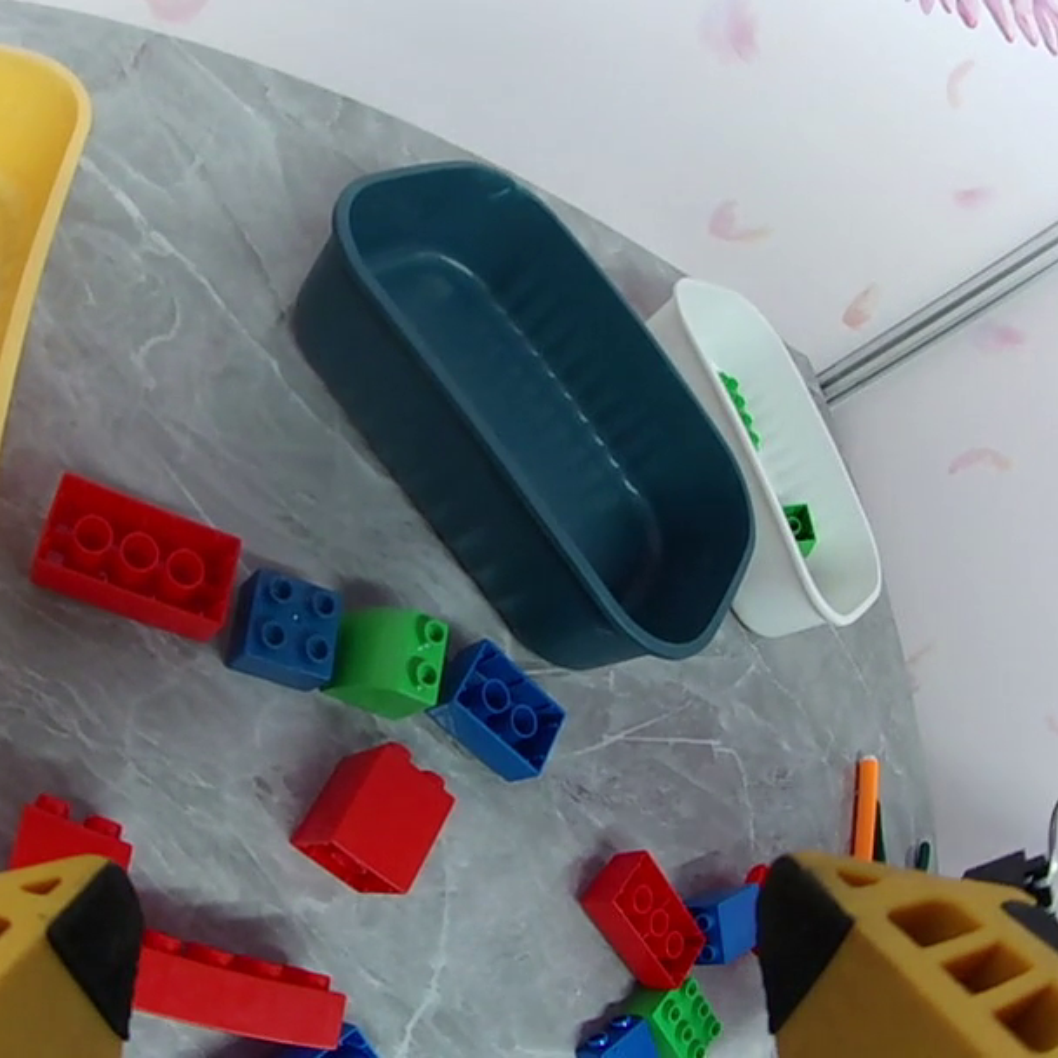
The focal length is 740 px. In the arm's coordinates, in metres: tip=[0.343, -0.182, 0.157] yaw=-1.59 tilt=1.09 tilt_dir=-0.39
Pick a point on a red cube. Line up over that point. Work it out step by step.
Red cube: pixel (374, 816)
Going straight down, the gripper lands at: (180, 887)
Gap right in the image ≈ 0.051 m
Gap up in the image ≈ 0.028 m
Image right, in the arm's axes = (cos(yaw), sin(yaw)) = (cos(-1.59), sin(-1.59)) = (-0.019, -1.000)
Image up, in the arm's axes = (-sin(yaw), cos(yaw)) = (1.000, -0.019)
Move = gap right * image right + gap up * image up = 0.051 * (-0.019, -1.000) + 0.028 * (1.000, -0.019) = (0.027, -0.052) m
Goal = tip + move = (0.343, -0.182) + (0.027, -0.052) = (0.370, -0.234) m
Length of the move = sqrt(0.027^2 + (-0.052)^2) = 0.059 m
Already lined up (within 0.02 m)? 0.059 >= 0.02, so no
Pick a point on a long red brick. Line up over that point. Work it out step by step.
Long red brick: pixel (134, 557)
Going straight down, the gripper lands at: (180, 887)
Gap right in the image ≈ -0.031 m
Gap up in the image ≈ 0.098 m
Image right, in the arm's axes = (cos(yaw), sin(yaw)) = (cos(-1.59), sin(-1.59)) = (-0.019, -1.000)
Image up, in the arm's axes = (-sin(yaw), cos(yaw)) = (1.000, -0.019)
Move = gap right * image right + gap up * image up = -0.031 * (-0.019, -1.000) + 0.098 * (1.000, -0.019) = (0.099, 0.029) m
Goal = tip + move = (0.343, -0.182) + (0.099, 0.029) = (0.442, -0.153) m
Length of the move = sqrt(0.099^2 + 0.029^2) = 0.103 m
Already lined up (within 0.02 m)? 0.103 >= 0.02, so no
